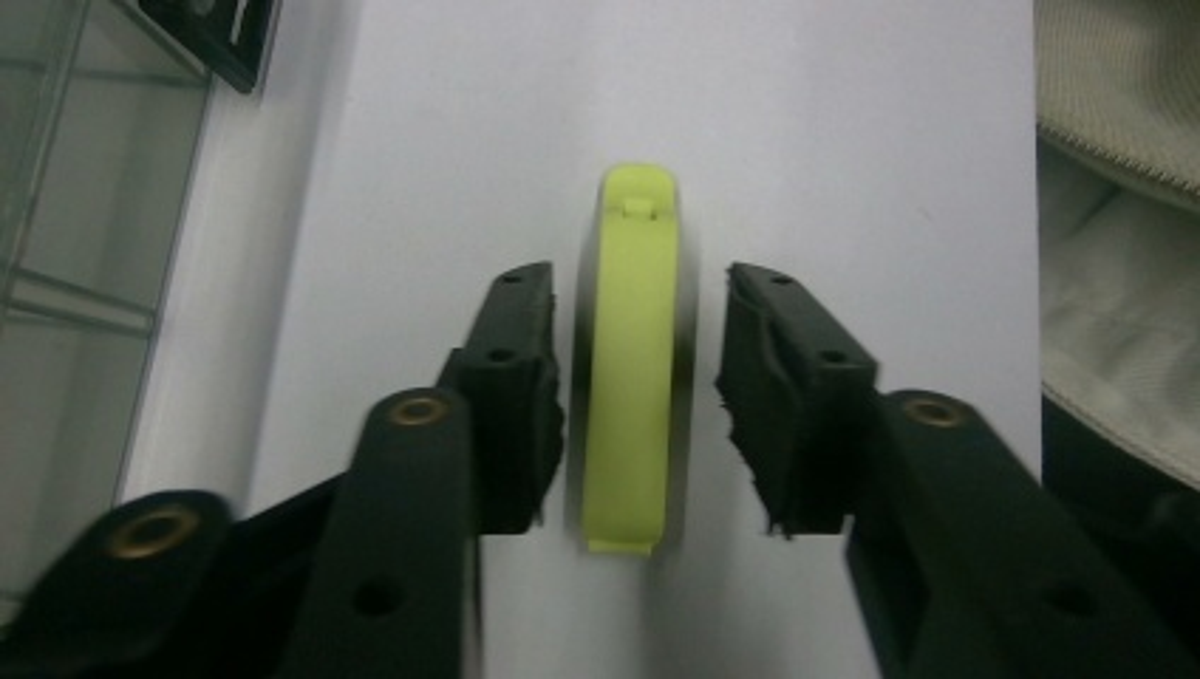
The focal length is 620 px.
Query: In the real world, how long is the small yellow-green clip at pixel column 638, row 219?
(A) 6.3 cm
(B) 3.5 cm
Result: (A)
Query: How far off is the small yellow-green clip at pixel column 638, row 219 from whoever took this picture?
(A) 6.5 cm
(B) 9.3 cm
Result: (B)
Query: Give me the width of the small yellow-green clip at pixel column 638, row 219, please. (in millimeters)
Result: 12 mm.
